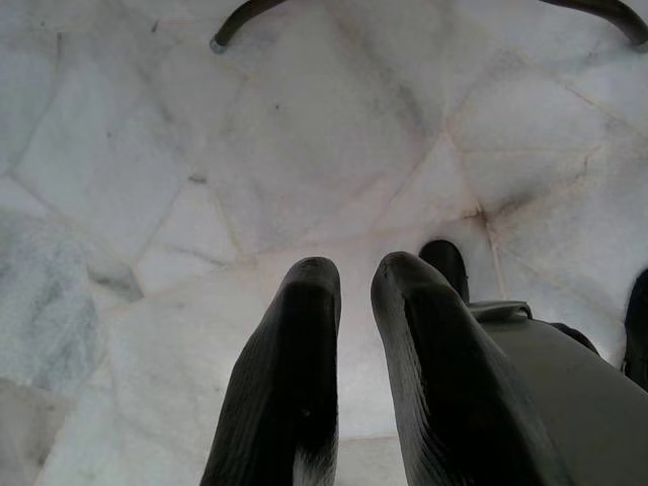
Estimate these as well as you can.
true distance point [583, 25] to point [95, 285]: 0.90 m.
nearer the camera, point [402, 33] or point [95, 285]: Point [402, 33].
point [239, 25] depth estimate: 0.65 m.
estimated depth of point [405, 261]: 0.09 m.
